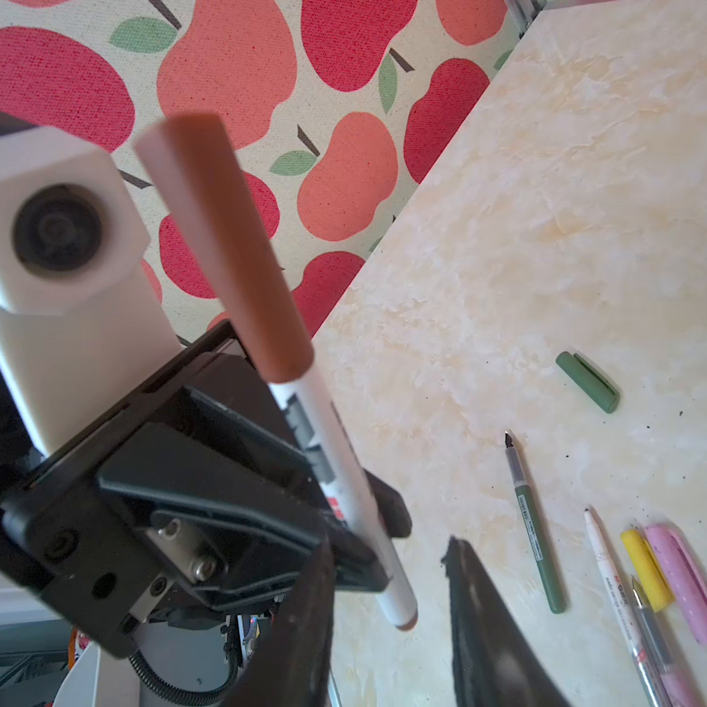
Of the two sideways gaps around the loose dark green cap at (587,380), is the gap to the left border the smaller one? no
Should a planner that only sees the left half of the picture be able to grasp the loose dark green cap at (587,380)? no
